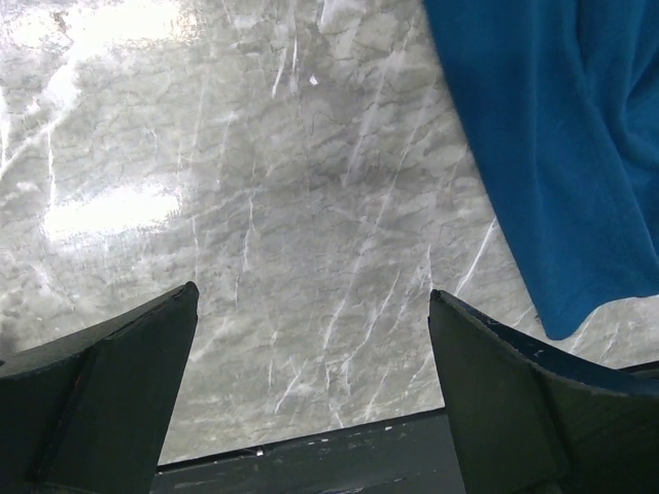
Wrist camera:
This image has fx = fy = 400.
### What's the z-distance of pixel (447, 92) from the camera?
Roughly 0.227 m.

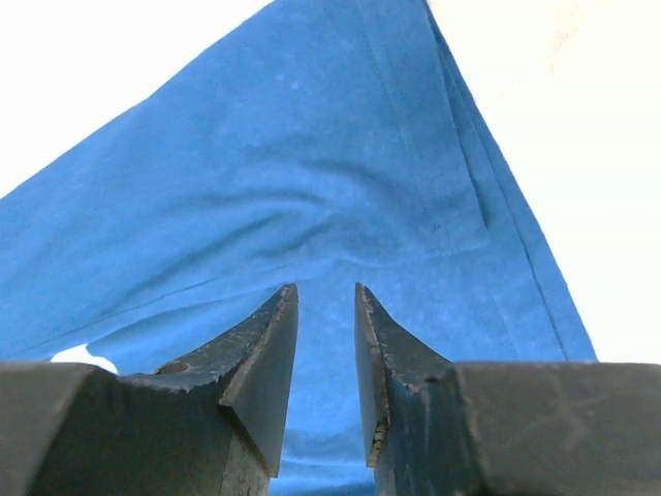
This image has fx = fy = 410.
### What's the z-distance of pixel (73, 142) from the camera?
Roughly 0.210 m.

